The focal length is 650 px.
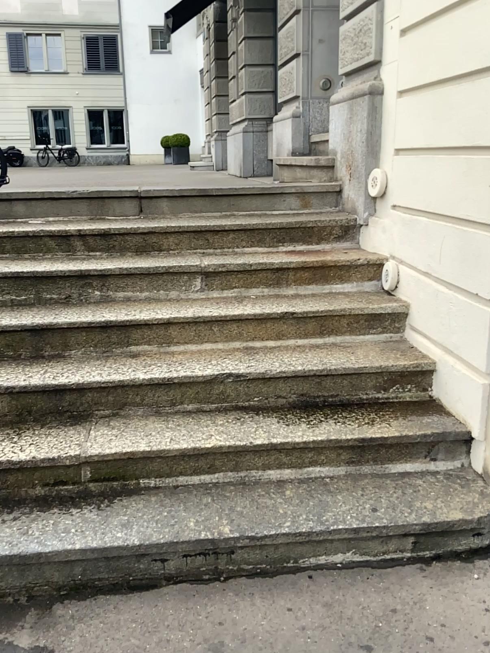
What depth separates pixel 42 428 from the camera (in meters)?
2.60

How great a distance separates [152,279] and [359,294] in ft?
3.44

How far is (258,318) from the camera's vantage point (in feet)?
10.4

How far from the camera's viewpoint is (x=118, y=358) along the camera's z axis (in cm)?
285

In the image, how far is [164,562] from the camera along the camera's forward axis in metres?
2.19

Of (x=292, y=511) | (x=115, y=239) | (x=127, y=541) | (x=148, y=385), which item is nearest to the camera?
(x=127, y=541)

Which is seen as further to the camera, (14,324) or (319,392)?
(14,324)

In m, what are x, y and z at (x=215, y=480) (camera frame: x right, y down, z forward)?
(-0.11, 0.59, 2.48)

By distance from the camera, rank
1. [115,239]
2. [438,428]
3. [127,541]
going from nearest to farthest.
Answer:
[127,541]
[438,428]
[115,239]

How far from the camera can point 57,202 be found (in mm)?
3695

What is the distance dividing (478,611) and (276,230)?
7.58 feet

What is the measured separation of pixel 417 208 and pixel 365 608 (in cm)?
177

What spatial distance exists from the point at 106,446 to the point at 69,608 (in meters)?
0.63

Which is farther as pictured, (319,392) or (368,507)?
(319,392)

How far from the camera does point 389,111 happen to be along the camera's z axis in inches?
129

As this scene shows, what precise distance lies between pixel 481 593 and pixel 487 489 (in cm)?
45

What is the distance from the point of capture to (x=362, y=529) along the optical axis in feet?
7.45

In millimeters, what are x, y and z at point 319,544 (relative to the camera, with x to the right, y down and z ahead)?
(256, 749, 2249)

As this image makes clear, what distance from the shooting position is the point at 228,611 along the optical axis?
205 centimetres

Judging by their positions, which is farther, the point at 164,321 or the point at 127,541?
the point at 164,321

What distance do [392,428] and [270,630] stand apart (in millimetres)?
946

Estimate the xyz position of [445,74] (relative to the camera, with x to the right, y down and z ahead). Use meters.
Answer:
(0.82, -1.03, 2.65)

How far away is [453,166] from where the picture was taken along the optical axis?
263cm
